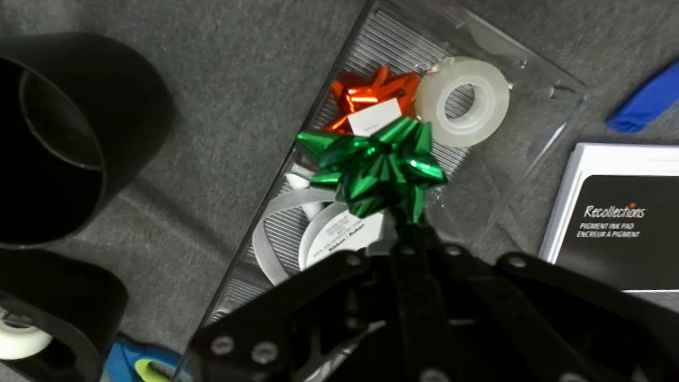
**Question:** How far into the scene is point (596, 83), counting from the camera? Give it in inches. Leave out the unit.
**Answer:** 10.1

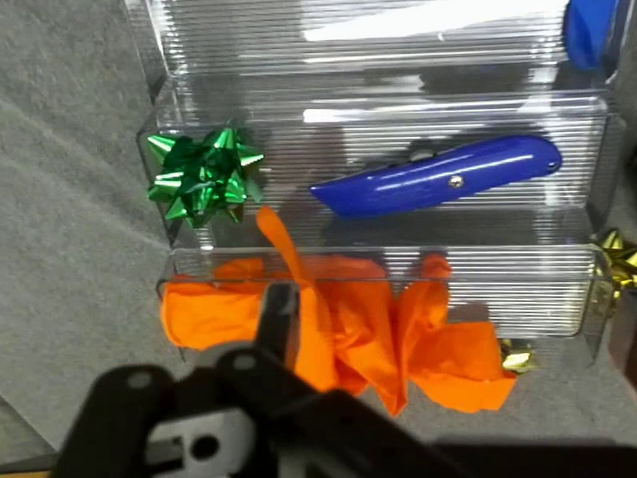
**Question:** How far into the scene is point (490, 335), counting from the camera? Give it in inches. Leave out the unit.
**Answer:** 13.8

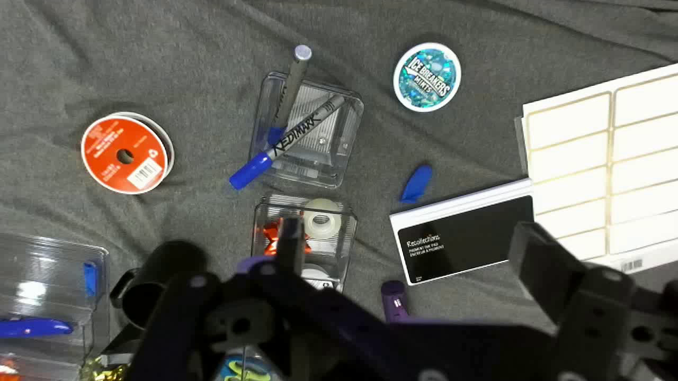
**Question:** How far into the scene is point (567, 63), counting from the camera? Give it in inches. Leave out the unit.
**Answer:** 18.4

